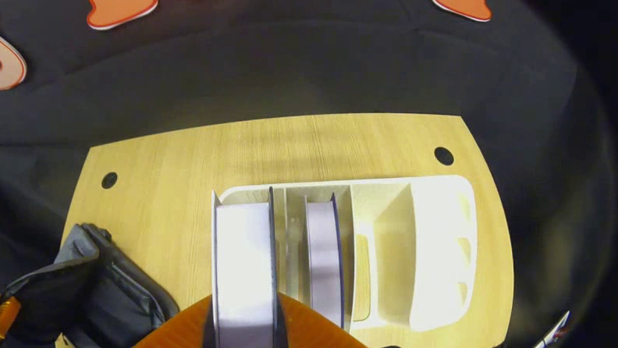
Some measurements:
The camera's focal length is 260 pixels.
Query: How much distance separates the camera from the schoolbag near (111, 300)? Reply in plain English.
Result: From where the picture was taken, the schoolbag near (111, 300) is about 31.3 centimeters away.
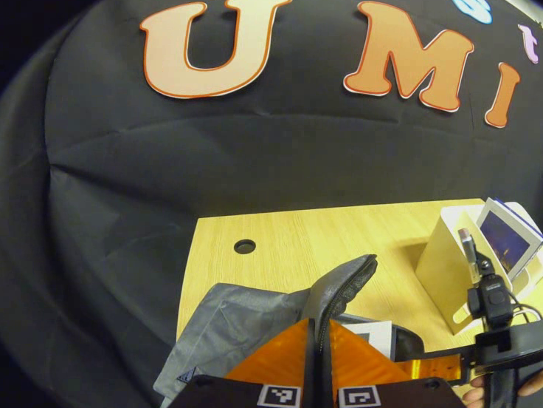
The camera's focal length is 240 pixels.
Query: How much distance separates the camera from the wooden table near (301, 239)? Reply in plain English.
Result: From where the picture was taken, the wooden table near (301, 239) is about 61.3 centimeters away.
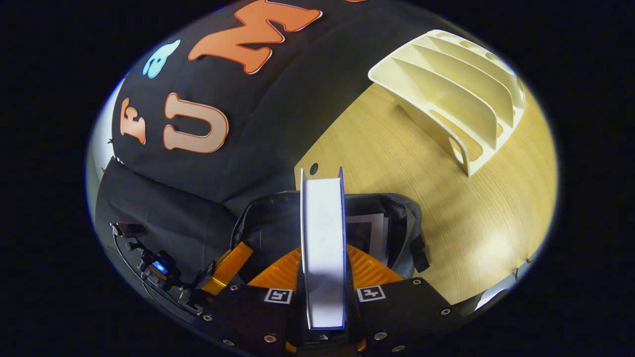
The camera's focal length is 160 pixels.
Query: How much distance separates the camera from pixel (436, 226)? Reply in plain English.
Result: From where the picture was taken, pixel (436, 226) is about 22.7 centimeters away.
